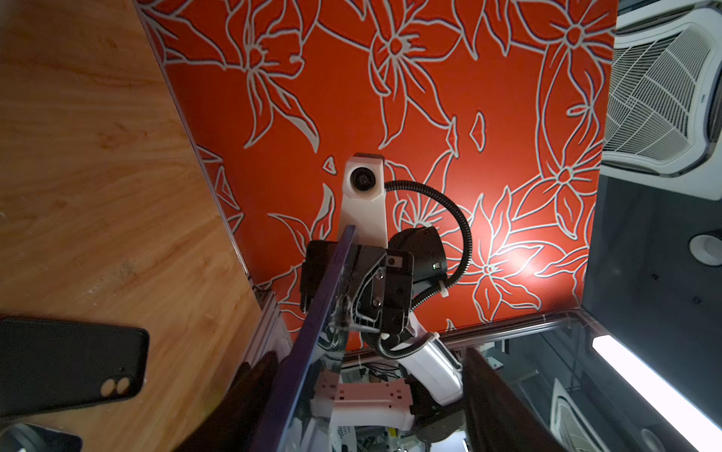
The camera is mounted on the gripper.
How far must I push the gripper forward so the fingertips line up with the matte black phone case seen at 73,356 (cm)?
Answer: Approximately 12 cm.
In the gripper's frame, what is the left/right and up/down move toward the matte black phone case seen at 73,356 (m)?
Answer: The gripper should go 0.30 m to the left and 0.15 m down.
